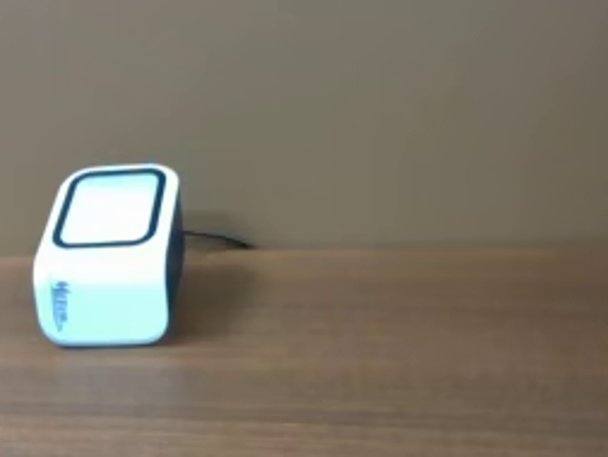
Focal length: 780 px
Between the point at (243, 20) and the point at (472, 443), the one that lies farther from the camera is the point at (243, 20).
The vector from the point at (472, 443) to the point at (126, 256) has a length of 24 centimetres.
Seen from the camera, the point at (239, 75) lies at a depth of 59 centimetres.
